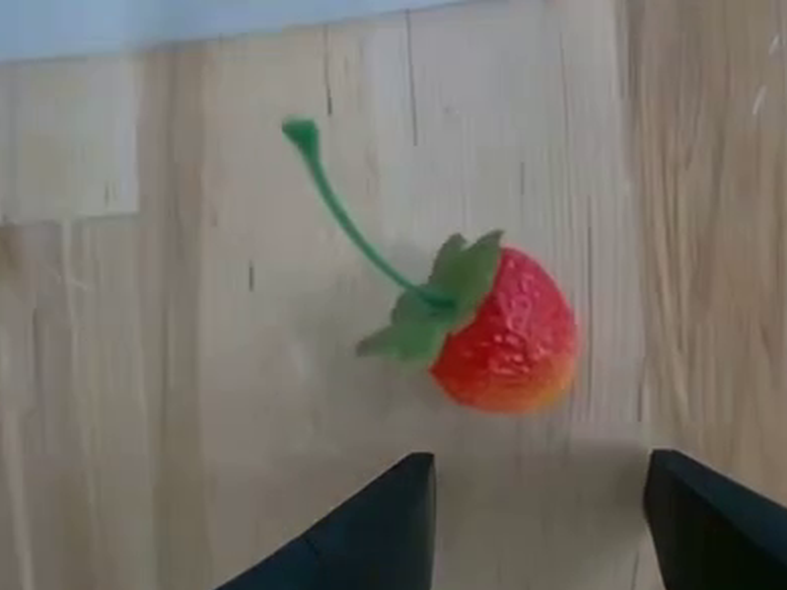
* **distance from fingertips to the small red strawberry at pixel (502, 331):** 28 mm
